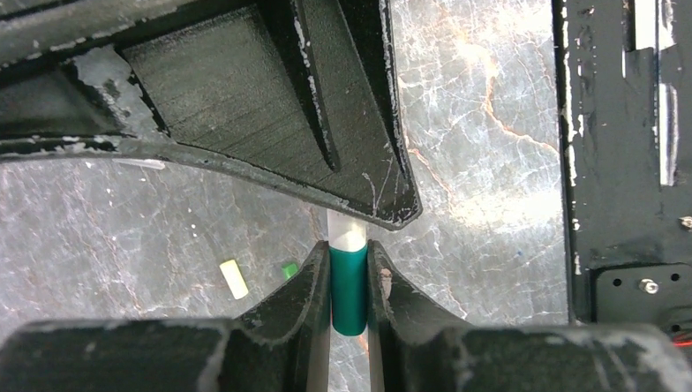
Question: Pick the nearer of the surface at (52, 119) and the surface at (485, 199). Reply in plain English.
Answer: Between the surface at (52, 119) and the surface at (485, 199), the lens is nearest to the surface at (52, 119).

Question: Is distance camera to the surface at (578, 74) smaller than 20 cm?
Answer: no

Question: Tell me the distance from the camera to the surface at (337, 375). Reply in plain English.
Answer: The surface at (337, 375) is at a depth of 32.1 cm.

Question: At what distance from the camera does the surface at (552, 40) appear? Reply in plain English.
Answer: The distance from the camera to the surface at (552, 40) comes out to 26.6 cm.

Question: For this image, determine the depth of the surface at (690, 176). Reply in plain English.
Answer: In this image, the depth of the surface at (690, 176) is roughly 26.5 cm.

